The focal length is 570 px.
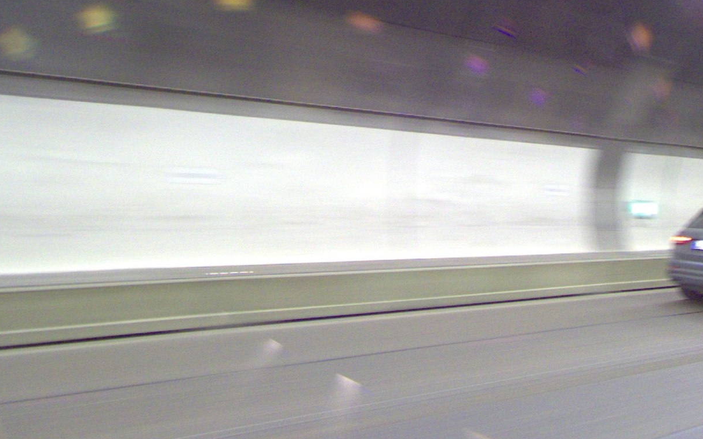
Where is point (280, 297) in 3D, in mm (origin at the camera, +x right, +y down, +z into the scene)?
(-808, 888, 6978)

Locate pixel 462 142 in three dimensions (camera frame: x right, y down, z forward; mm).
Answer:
(2801, -1881, 14103)

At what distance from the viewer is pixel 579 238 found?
15816 millimetres

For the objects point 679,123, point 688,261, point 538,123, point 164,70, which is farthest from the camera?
point 679,123

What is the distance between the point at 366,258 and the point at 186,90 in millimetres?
5037

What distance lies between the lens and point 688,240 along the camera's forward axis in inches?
257

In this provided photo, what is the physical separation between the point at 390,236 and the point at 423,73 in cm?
372

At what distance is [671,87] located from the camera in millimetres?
15451

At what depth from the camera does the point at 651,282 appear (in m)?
6.80

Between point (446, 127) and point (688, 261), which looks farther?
point (446, 127)

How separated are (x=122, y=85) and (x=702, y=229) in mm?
9842

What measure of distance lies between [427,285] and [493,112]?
7653mm

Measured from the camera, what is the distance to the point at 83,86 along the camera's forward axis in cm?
1085

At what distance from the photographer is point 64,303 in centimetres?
619

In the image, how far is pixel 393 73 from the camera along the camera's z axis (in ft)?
41.3

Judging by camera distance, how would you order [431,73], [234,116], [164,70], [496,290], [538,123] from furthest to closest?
[538,123]
[431,73]
[234,116]
[164,70]
[496,290]

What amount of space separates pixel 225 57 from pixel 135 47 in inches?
60.0

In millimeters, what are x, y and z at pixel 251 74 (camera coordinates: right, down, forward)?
(-1939, -2771, 11661)

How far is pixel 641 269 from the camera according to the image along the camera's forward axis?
271 inches

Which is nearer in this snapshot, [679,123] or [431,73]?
[431,73]

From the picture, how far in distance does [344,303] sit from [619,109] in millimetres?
11914

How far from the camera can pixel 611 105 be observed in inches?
600

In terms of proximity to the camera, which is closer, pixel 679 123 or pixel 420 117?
pixel 420 117
